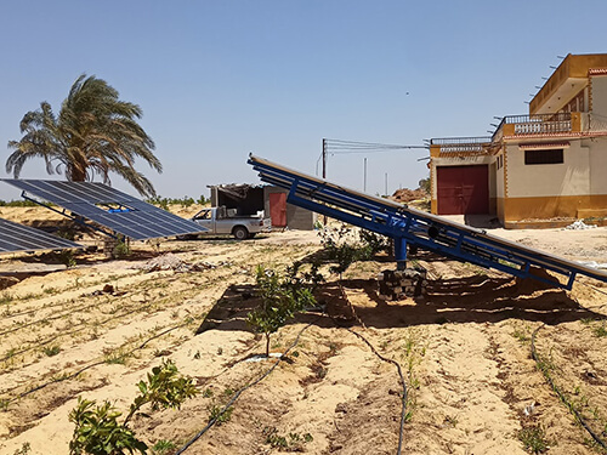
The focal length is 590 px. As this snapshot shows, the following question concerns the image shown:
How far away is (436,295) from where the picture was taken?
1198cm

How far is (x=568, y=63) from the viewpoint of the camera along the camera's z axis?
28282 millimetres

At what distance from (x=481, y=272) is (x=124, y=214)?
42.5 feet

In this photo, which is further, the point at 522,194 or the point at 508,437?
the point at 522,194

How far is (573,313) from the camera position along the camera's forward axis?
9656mm

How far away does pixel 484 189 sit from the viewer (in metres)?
35.8

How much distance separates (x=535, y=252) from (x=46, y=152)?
24450mm

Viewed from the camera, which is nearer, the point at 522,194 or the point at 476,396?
the point at 476,396

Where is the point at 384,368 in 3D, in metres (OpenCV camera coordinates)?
(1.00, 1.75, 7.29)

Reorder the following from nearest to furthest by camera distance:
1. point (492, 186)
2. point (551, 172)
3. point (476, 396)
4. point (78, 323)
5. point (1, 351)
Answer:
point (476, 396)
point (1, 351)
point (78, 323)
point (551, 172)
point (492, 186)

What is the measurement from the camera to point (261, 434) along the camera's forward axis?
5375 millimetres

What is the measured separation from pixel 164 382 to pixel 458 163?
3328 centimetres

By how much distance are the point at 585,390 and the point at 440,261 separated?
12425mm

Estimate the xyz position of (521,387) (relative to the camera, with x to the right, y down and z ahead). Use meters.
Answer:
(2.34, 1.72, 6.31)

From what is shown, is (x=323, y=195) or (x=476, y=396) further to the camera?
(x=323, y=195)

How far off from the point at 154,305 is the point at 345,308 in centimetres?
377

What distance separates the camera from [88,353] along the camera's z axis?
8.05 meters

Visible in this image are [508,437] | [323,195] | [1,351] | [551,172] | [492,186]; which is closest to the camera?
[508,437]

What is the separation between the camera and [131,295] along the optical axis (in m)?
12.6

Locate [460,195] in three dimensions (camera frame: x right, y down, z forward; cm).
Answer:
(959, -192, 3581)

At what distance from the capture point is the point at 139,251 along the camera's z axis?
2219 cm

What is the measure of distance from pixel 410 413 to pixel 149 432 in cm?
241

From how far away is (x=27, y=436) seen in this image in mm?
5250
